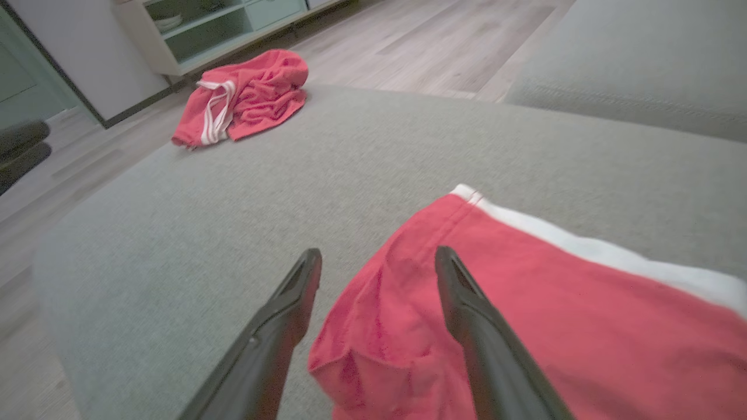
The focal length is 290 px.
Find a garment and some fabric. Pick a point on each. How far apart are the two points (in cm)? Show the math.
Garment: at (634, 342), depth ≈ 10.6 cm
Fabric: at (247, 97), depth ≈ 39.4 cm
Difference in the image plane ≈ 35.9 cm
Depth difference = 39.4 − 10.6 = 28.8 cm
Distance = √(difference in the image plane² + depth difference²) = √(35.9² + 28.8²) = 46.0 cm
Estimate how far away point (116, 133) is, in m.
1.591
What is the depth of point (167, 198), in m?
0.324
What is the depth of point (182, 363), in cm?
19.4
